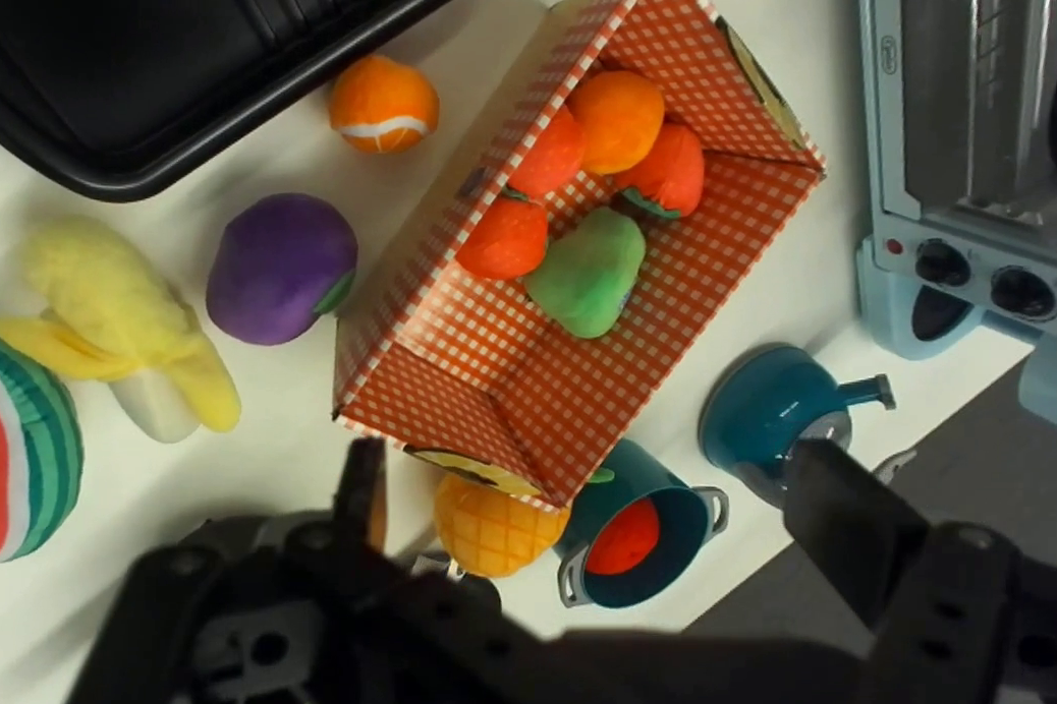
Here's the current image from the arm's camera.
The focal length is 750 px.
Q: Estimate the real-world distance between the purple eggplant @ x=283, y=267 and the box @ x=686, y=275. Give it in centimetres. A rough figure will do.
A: 25cm
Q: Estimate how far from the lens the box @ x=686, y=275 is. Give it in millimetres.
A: 466mm
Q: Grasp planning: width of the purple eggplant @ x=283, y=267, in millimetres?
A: 68mm
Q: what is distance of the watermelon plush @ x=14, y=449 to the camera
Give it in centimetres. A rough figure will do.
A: 37cm
